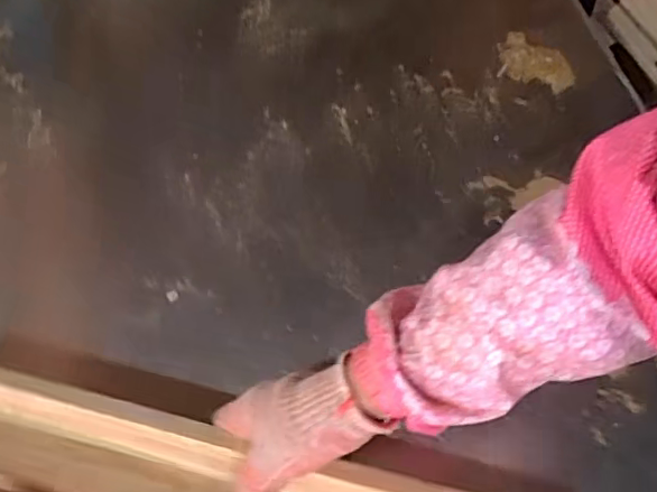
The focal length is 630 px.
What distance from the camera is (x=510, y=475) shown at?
1.634 feet

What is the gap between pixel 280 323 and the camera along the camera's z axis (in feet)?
1.863

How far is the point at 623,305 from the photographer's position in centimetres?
32.7

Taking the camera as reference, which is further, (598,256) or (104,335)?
(104,335)

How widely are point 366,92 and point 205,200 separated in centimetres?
20.4

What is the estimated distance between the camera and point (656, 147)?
31.2 cm

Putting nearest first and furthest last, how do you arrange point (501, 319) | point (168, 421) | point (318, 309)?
point (501, 319) < point (168, 421) < point (318, 309)

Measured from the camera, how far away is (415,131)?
0.654 m

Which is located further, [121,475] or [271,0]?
[271,0]

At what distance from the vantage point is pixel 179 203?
63.3cm

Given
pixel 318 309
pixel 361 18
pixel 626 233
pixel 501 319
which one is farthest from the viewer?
pixel 361 18

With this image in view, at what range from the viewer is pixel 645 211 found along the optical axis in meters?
0.300

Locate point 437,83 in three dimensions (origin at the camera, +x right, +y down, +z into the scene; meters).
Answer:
(0.116, -0.171, 0.680)

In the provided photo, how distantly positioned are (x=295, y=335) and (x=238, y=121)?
247 millimetres

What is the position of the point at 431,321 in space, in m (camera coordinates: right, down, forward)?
(0.065, 0.048, 0.397)

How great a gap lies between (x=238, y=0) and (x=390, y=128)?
25.8 cm

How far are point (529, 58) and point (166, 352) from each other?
47.5 cm

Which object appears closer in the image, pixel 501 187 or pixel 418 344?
pixel 418 344

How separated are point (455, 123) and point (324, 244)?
0.191 meters

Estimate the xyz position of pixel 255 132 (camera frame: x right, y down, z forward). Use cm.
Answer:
(-7.7, -11.8, 67.5)

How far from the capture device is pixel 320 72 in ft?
2.295

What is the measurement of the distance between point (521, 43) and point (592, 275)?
1.395 feet

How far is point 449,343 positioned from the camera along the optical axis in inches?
15.28
